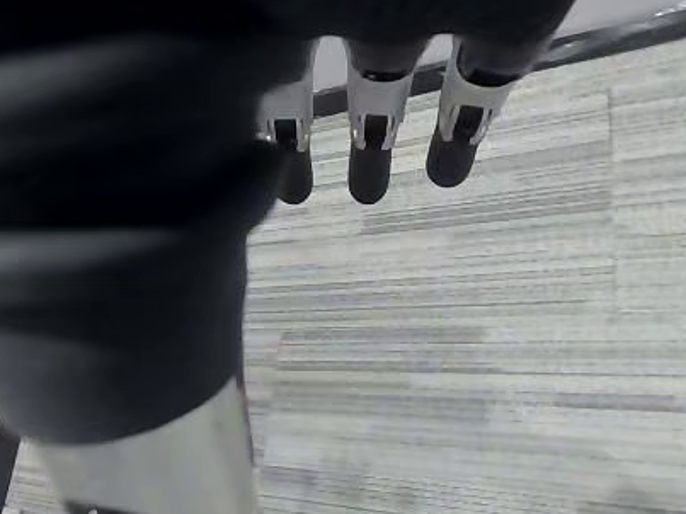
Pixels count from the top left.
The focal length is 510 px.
Is the spot at [627, 50] nearer the camera than the spot at [559, 456] is? Yes or no?
No.
Check which of the spot at [412, 58] and the spot at [295, 29] is farther from the camera.
The spot at [412, 58].
How far into the scene is the spot at [639, 150], counting from the camera, in m?
0.689 m.
I'd like the distance from the camera to the spot at [678, 354]. (Unit: m)
0.576 m.
Depth of the spot at [402, 485] from the viewer, in m?
0.642 m.
